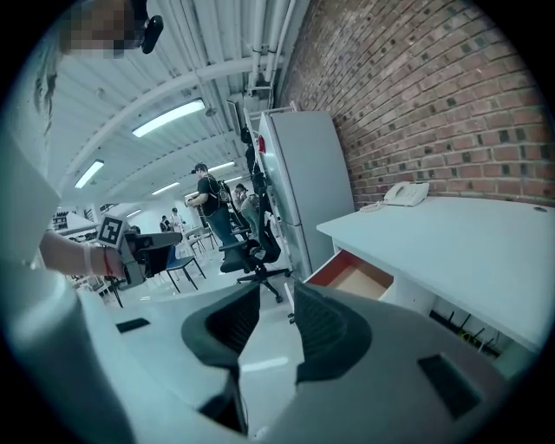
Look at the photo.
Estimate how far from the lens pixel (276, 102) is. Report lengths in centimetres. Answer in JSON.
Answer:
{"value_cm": 183.6}
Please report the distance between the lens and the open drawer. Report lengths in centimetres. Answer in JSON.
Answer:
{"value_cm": 48.1}
